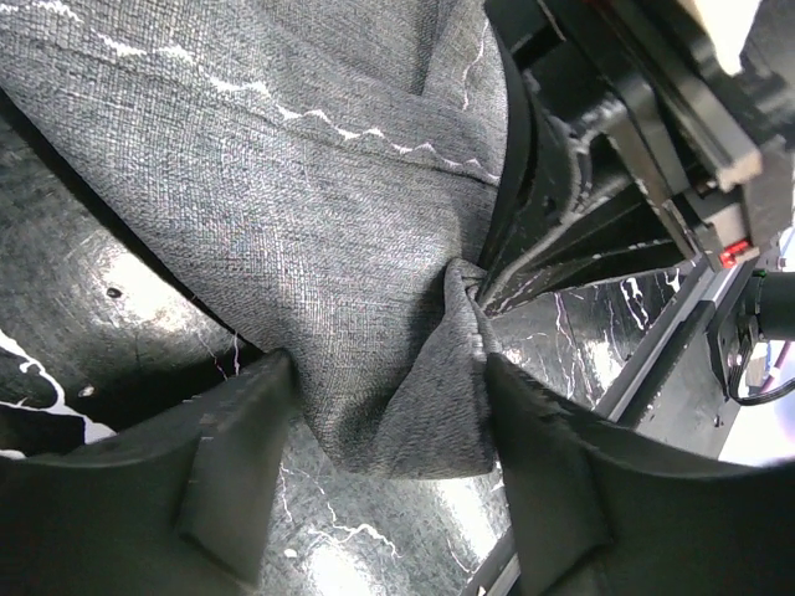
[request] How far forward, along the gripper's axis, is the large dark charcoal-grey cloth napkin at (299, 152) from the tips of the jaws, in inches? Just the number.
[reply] 1.7
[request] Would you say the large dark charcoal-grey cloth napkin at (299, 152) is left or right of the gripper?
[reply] left
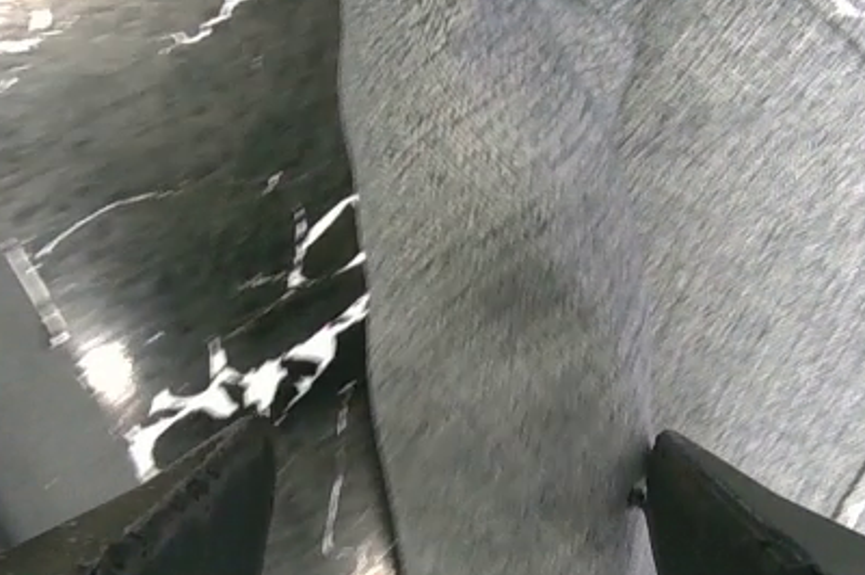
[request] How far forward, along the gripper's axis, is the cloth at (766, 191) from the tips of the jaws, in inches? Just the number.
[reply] 2.8
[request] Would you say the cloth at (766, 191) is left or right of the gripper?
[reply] right
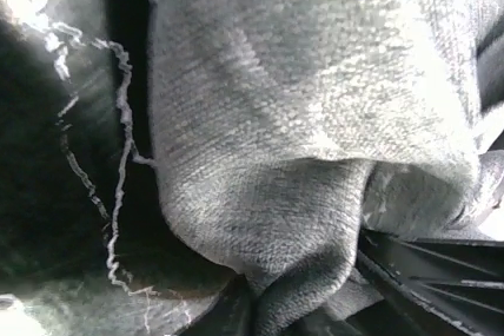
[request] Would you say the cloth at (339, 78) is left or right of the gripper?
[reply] right
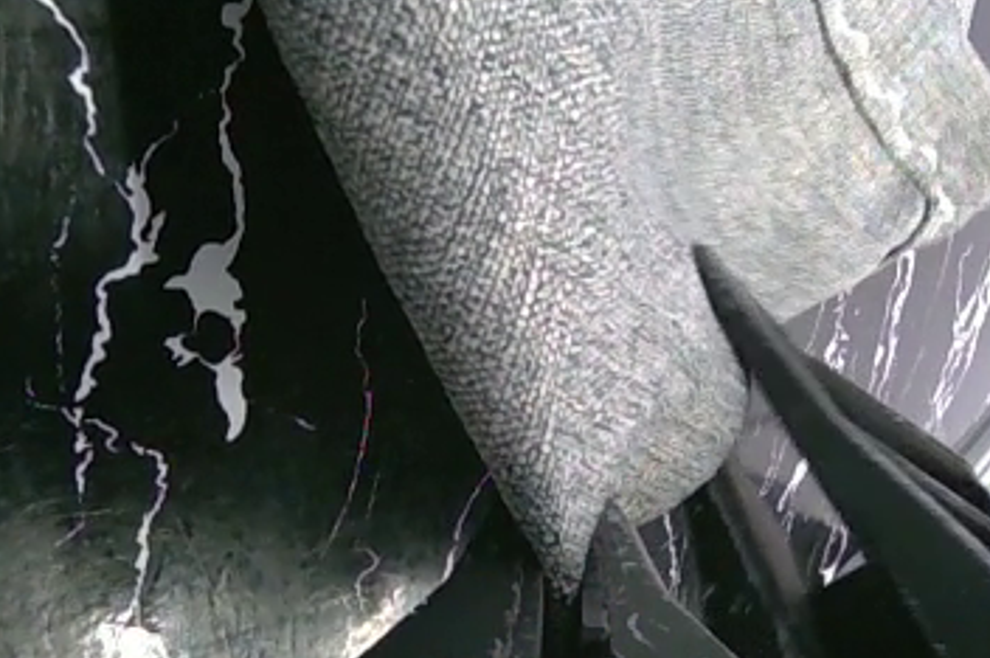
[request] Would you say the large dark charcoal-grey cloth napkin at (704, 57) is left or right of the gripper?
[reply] right
